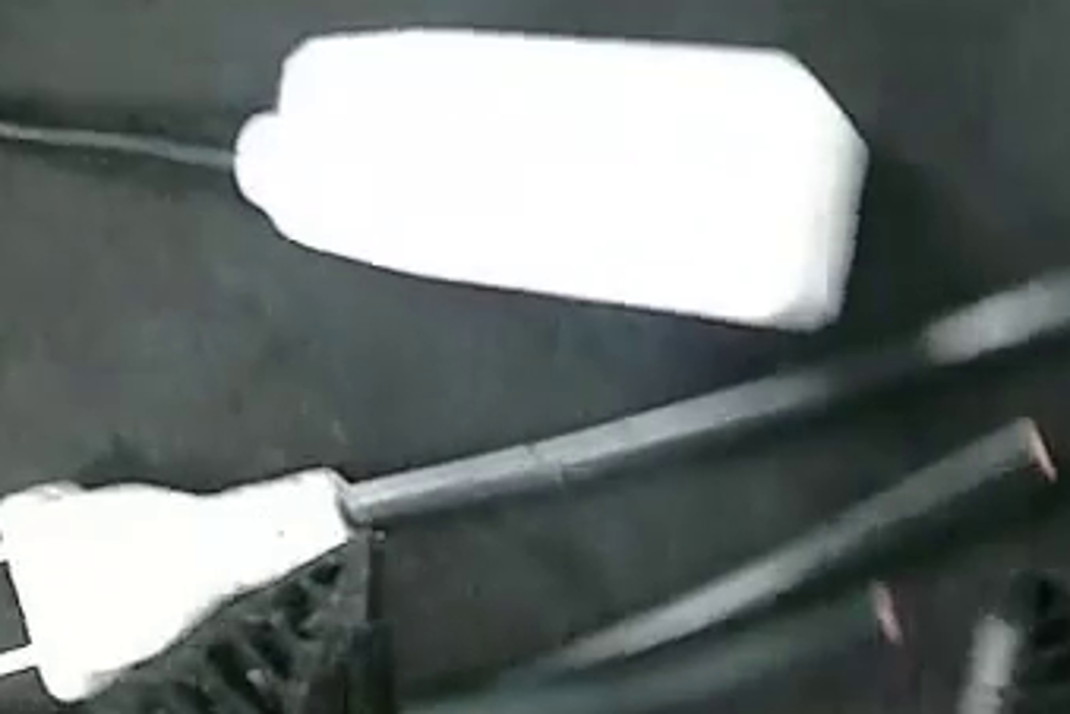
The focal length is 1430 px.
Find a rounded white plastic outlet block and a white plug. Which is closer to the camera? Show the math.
Rounded white plastic outlet block: pixel (667, 178), depth ≈ 11.8 cm
White plug: pixel (121, 567), depth ≈ 16.0 cm
Comparison: 11.8 < 16.0
Closer to the camera: rounded white plastic outlet block
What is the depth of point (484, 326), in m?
0.154
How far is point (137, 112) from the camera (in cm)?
16.5
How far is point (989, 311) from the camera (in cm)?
13.6
